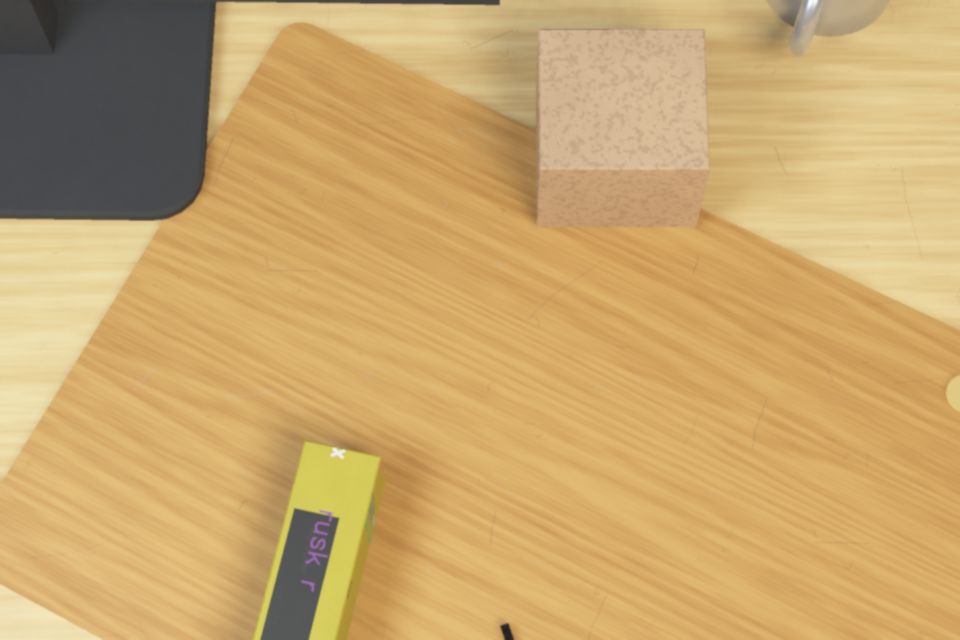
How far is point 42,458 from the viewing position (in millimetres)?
1021

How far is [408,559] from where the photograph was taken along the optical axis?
3.291ft

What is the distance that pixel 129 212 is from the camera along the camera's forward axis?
105.4cm

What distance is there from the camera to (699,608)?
99.4 cm

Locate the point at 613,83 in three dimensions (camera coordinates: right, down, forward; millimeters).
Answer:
(65, -115, 1003)

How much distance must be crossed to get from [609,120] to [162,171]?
0.776 feet

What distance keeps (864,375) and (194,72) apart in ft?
1.248

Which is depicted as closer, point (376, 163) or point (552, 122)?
point (552, 122)

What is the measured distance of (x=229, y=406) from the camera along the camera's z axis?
3.378 ft

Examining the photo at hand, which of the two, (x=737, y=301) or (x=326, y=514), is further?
(x=737, y=301)

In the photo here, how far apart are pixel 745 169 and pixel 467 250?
0.499ft

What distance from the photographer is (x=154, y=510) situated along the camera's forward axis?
39.85 inches

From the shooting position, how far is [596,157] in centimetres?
99.1

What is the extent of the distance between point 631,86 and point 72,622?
1.232 feet

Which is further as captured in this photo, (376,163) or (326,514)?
(376,163)

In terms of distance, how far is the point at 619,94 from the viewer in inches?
39.43

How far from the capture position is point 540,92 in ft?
3.289

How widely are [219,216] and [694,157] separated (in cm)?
25.0

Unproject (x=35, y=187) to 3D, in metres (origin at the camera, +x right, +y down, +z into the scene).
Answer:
(-0.229, -0.068, 1.059)

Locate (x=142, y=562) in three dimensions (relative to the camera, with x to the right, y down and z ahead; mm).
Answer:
(-165, 118, 1004)

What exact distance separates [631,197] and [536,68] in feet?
0.367
